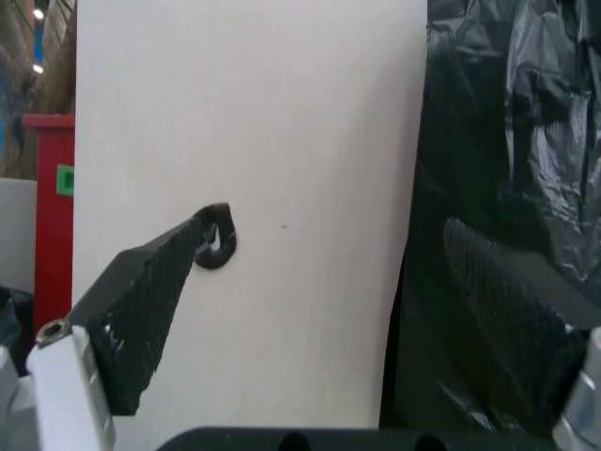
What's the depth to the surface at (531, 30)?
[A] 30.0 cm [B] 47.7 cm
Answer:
A
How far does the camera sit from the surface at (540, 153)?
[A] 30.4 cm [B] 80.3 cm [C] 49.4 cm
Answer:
A
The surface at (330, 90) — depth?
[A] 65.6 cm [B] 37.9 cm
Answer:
B
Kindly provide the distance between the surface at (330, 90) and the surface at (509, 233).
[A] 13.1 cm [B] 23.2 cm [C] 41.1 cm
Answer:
B
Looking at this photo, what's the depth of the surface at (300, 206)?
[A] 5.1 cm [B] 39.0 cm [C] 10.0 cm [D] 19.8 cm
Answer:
B
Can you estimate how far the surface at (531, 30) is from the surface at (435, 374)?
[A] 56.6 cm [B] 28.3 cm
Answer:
B
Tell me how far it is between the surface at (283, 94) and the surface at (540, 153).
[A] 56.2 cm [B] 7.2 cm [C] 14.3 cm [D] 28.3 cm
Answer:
D
